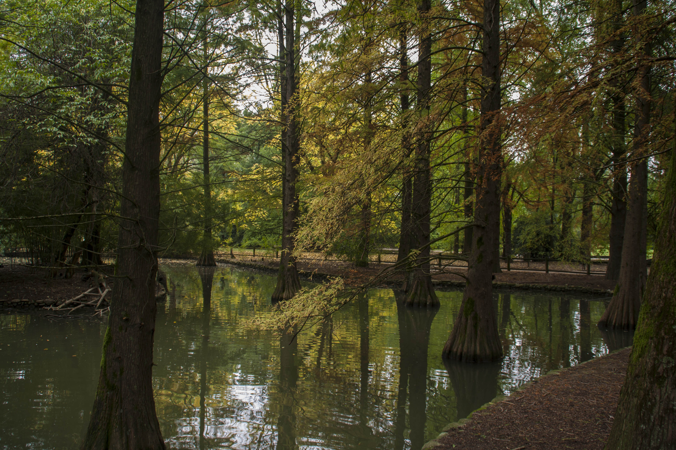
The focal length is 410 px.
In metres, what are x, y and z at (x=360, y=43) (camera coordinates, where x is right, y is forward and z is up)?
(0.34, 6.32, 2.76)

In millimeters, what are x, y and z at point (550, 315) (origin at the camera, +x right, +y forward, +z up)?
(6297, 12312, -2690)

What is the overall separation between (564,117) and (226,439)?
16.4 feet

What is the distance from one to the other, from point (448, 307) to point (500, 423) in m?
9.19

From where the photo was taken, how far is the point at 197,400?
5.92m

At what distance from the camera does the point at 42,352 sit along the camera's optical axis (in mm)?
7836

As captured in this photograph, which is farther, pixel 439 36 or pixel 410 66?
pixel 439 36

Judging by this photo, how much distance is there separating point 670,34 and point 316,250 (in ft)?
25.1

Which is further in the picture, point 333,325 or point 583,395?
point 333,325

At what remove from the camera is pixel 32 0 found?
985cm

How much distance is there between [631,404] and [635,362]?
0.98ft

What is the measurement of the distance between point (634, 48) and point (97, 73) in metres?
10.8

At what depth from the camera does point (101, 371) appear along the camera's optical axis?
4047 millimetres

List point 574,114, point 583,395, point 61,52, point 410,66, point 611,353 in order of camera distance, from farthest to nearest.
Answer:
point 61,52, point 611,353, point 410,66, point 583,395, point 574,114

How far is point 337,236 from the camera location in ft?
19.3

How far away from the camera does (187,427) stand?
16.9 ft

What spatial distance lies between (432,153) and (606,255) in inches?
1170

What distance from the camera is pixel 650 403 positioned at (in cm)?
283

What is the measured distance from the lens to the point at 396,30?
241 inches

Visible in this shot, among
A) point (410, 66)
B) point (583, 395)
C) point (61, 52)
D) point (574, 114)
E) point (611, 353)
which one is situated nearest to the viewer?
point (574, 114)

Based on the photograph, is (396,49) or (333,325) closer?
(396,49)

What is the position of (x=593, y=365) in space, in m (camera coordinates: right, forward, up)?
(4.14, 6.71, -2.28)

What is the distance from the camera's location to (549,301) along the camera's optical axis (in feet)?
48.3
